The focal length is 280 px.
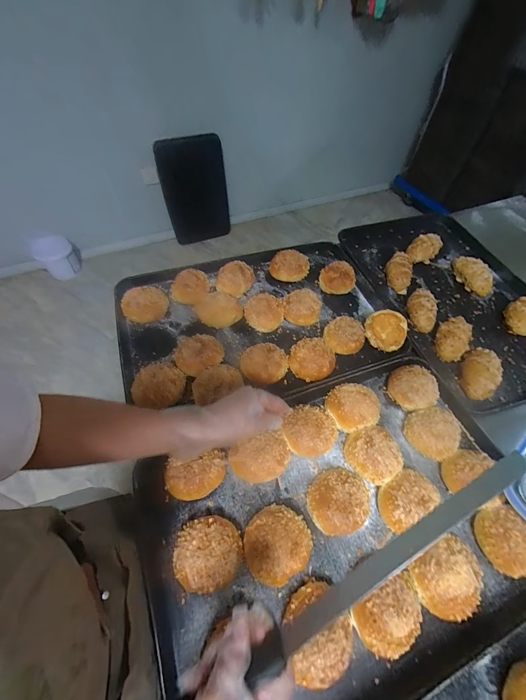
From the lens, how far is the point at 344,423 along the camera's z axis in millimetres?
506

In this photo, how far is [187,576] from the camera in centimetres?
36.6

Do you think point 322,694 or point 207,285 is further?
point 207,285

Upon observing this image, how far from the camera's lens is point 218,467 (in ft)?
1.464

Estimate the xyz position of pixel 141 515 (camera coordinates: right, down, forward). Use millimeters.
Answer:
(-185, 252, 427)

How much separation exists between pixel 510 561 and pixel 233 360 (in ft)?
1.765

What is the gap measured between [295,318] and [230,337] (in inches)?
6.12

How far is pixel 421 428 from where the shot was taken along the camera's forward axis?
49.8cm

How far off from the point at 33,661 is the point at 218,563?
0.248 meters

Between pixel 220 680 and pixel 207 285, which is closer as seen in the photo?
pixel 220 680

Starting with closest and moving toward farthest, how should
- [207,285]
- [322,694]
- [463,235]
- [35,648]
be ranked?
[35,648] < [322,694] < [207,285] < [463,235]

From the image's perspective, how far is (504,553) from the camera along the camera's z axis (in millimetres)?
404

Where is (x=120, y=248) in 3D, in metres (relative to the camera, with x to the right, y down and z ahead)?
(-0.947, -0.675, 1.875)

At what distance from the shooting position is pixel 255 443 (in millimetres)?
457

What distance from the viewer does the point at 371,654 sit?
0.365 m

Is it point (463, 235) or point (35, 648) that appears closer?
point (35, 648)

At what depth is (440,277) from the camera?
791 millimetres

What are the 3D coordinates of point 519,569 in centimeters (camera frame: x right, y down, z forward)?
(36.4, 31.3, 40.0)

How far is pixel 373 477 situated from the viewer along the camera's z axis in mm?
462

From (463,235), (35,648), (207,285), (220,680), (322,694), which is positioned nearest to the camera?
(35,648)

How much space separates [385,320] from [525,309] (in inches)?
14.25

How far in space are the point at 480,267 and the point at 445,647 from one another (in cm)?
79.6

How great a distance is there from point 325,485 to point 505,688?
0.291 meters
